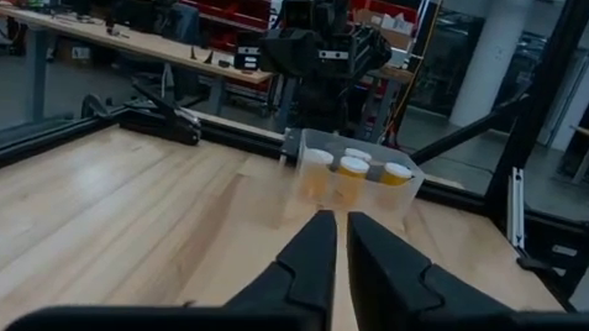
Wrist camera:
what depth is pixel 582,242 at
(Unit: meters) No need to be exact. ~0.76 m
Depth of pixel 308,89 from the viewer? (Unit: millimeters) ~697 mm
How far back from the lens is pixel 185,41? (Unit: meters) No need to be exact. ~3.25 m
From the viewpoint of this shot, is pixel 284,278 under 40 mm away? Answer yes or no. no
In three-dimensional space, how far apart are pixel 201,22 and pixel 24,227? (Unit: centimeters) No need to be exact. ~392 cm
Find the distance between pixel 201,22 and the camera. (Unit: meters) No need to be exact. ~3.97 m
